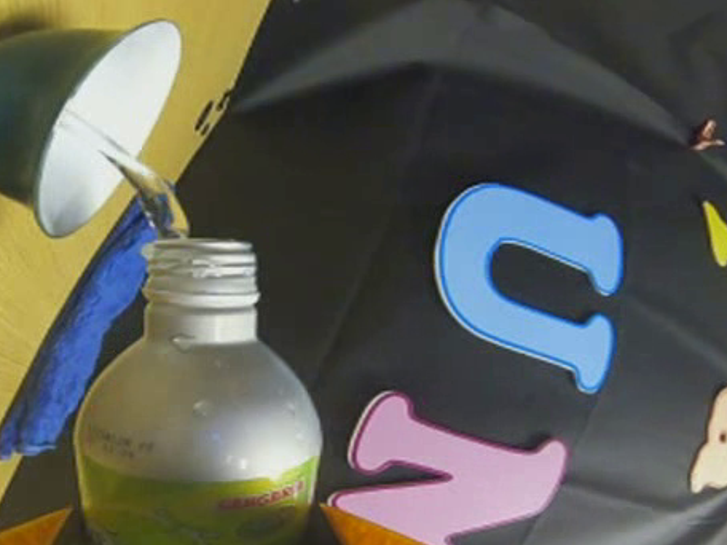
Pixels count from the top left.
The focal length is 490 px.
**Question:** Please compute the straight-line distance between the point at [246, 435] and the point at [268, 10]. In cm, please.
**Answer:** Somewhere around 73.9 cm.

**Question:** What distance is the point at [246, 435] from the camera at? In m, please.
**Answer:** That's 0.098 m.

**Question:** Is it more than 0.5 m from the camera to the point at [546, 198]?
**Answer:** yes

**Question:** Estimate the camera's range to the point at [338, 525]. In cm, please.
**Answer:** It's 12.0 cm away.

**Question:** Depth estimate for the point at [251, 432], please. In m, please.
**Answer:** I'd estimate 0.099 m.

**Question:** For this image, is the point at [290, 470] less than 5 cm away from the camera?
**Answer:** no

